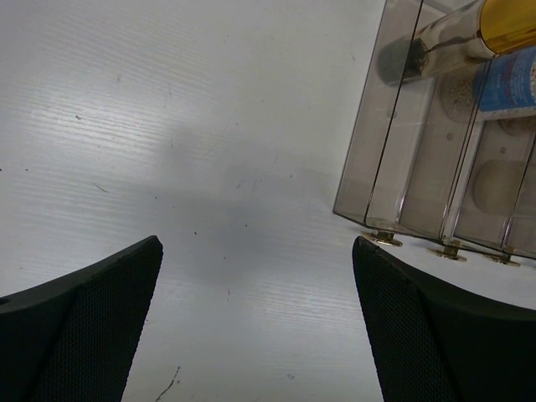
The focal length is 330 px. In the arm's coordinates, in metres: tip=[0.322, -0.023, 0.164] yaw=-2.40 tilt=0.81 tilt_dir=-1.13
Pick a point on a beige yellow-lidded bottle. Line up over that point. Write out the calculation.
Beige yellow-lidded bottle: at (487, 29)
Where the gripper would land: (212, 202)
Error right in the picture ≈ 0.163 m
Error up in the picture ≈ 0.122 m
Picture right, in the arm's axes = (cos(yaw), sin(yaw)) = (cos(-2.40), sin(-2.40)) = (-0.737, -0.675)
Picture up, in the arm's axes = (-sin(yaw), cos(yaw)) = (0.675, -0.737)
Move = error right × picture right + error up × picture up = 0.163 × (-0.737, -0.675) + 0.122 × (0.675, -0.737) = (-0.038, -0.200) m
Target = tip + move = (0.322, -0.023) + (-0.038, -0.200) = (0.284, -0.223) m
Distance to move = √((-0.038)² + (-0.200)²) = 0.204 m
Lined up before the move (within 0.02 m)? 0.204 ≥ 0.02, so no
